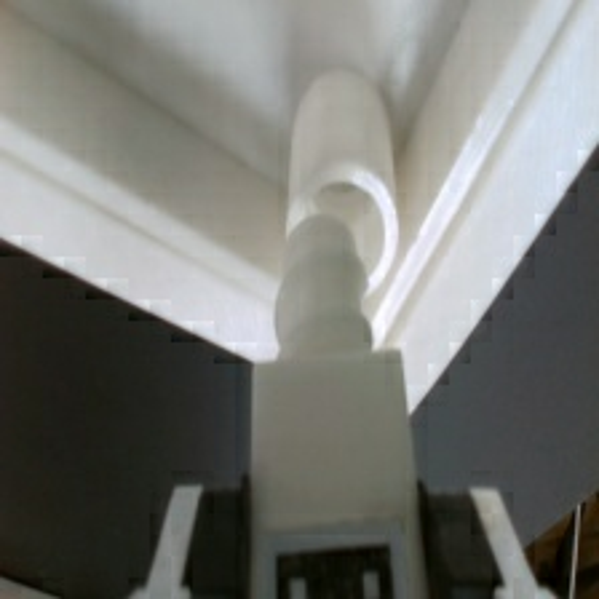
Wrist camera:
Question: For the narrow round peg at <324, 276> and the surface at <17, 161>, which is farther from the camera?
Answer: surface at <17, 161>

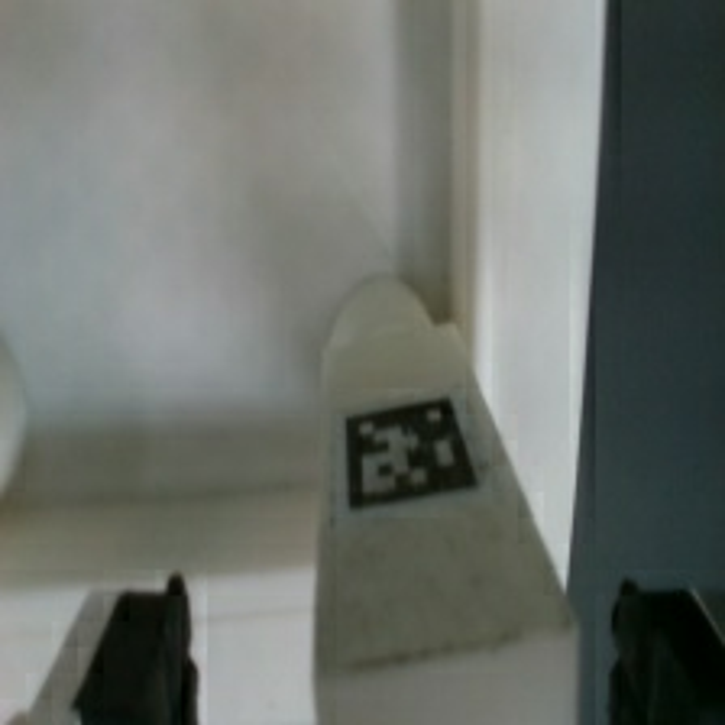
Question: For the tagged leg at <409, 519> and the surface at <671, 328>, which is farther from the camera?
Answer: surface at <671, 328>

